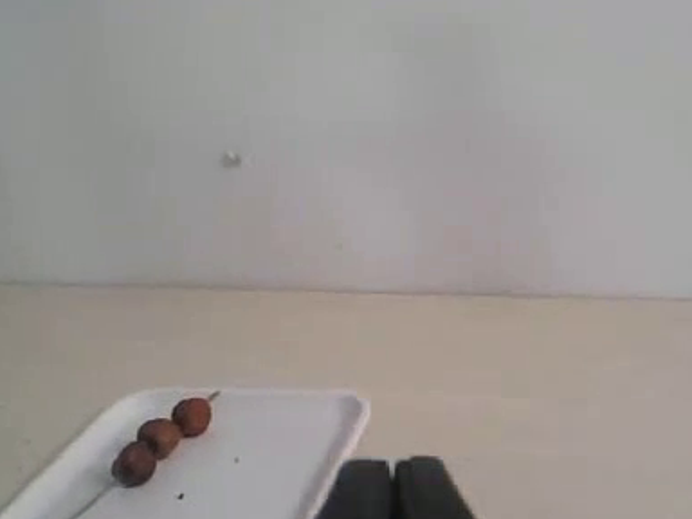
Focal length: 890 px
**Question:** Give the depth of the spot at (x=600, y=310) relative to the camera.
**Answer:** 673 mm

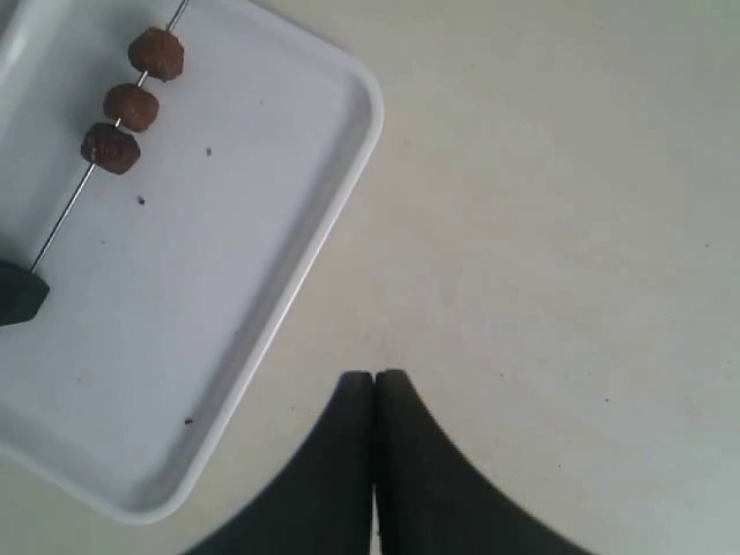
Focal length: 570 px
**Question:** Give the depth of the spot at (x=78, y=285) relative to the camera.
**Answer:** 297 mm

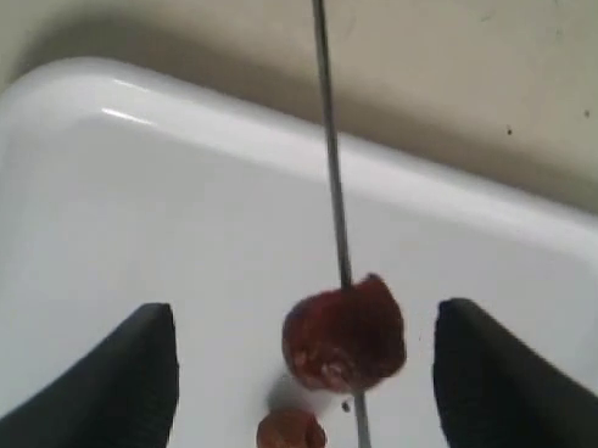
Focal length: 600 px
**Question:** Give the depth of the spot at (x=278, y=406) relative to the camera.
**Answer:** 233 mm

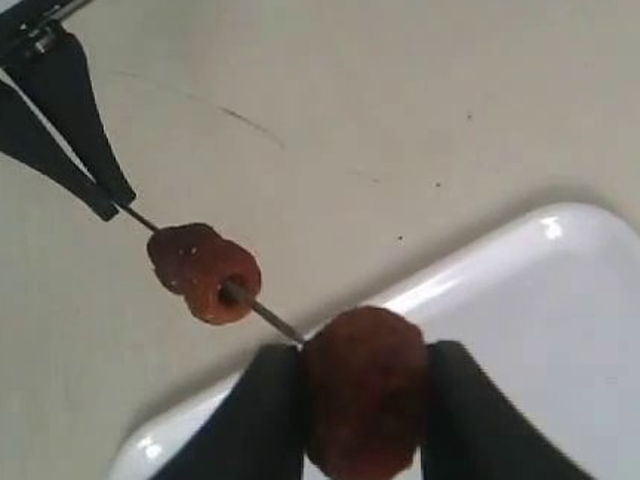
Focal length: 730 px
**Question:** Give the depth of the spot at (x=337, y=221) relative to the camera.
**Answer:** 379 mm

